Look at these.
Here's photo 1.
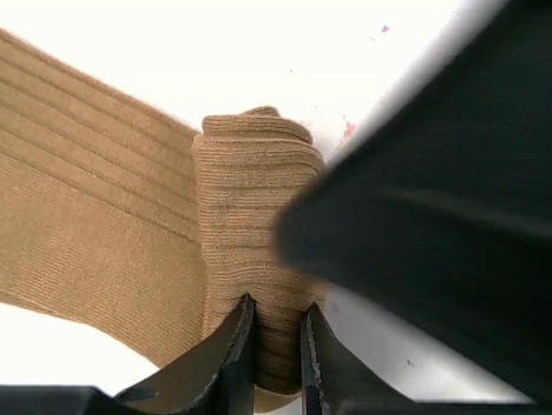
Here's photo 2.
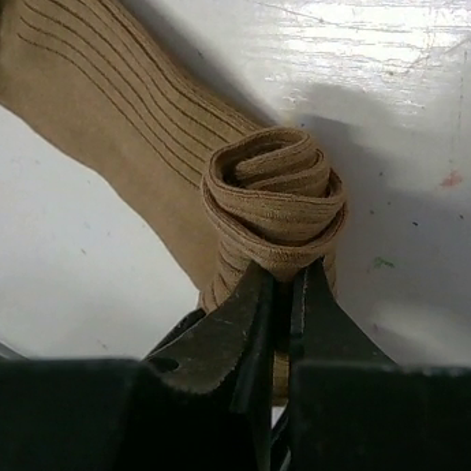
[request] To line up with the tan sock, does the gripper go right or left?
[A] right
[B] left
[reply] [B] left
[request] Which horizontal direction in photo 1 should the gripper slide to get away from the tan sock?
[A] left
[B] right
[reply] [B] right
